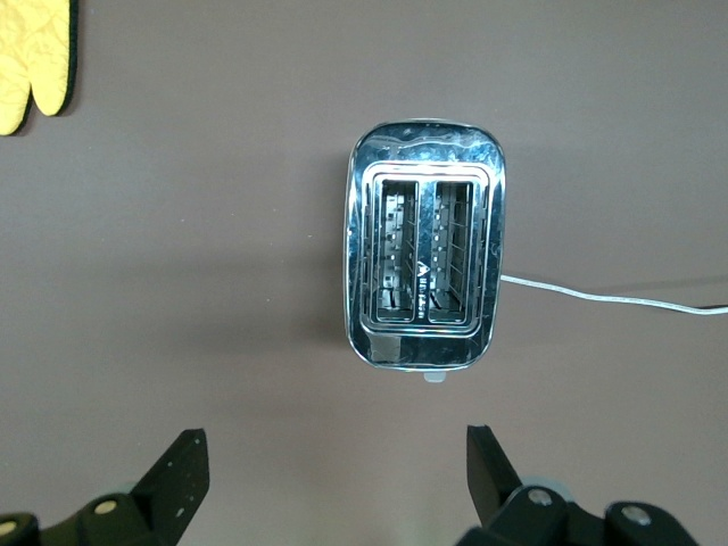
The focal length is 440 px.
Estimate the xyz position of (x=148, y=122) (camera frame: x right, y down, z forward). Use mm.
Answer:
(-294, -205, 588)

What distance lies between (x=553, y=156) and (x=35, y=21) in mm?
689

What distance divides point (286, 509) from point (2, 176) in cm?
63.0

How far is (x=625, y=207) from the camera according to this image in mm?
591

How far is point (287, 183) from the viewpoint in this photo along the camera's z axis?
0.598 m

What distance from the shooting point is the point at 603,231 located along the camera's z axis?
59.7 cm

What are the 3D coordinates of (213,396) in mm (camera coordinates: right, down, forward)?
(-228, 181, 652)

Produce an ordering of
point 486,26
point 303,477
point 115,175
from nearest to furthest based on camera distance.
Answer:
point 486,26 < point 115,175 < point 303,477

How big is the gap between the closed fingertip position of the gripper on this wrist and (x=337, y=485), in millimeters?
573

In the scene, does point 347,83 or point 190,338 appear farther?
point 190,338

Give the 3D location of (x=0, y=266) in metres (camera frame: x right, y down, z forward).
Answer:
(-0.521, -0.012, 0.620)

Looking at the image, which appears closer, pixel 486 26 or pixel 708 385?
pixel 486 26

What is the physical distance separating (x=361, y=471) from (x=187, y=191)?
481 mm

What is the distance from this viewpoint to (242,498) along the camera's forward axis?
679mm

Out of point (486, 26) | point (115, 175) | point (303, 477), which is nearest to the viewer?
point (486, 26)

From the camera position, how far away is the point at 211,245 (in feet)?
2.011

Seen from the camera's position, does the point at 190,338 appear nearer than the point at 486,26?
No

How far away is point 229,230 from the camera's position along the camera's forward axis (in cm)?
61.0

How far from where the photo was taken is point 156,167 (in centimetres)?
59.7

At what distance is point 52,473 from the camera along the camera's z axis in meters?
0.679

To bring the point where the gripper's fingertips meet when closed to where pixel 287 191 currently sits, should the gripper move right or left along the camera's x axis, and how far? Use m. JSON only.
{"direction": "left", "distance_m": 0.097}

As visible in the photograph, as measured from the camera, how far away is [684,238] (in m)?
0.596

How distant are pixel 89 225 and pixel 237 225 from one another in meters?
0.208

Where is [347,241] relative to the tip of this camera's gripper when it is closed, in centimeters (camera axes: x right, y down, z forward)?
(-0.8, -9.2, 27.1)

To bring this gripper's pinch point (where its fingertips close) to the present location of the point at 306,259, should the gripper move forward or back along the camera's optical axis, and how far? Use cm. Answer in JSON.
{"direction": "forward", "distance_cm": 45.1}

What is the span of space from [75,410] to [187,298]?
25.3 centimetres

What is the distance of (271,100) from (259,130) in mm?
41
